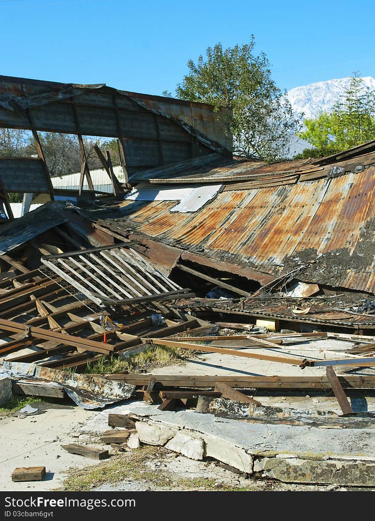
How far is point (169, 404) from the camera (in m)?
6.488
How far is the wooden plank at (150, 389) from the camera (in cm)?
683.6
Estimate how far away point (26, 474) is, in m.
4.902
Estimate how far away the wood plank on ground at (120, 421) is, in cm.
615.6
